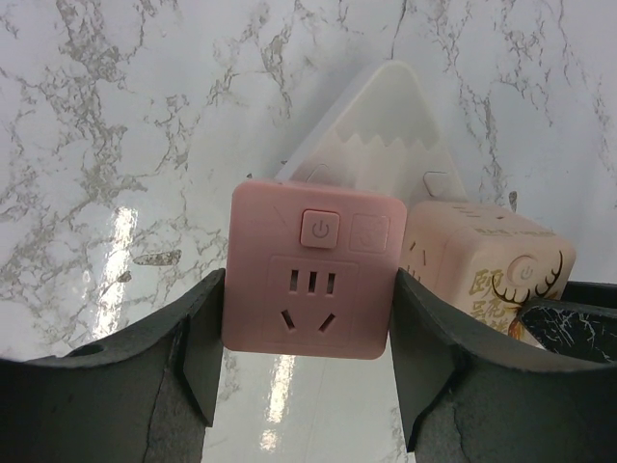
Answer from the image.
The plug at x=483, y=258 should sit in the middle of the final image. Adding canvas is not allowed, only trimming: which side, left or right? left
Say the plug is blown leftward. Does it drift toward the middle or the edge of the image? the middle
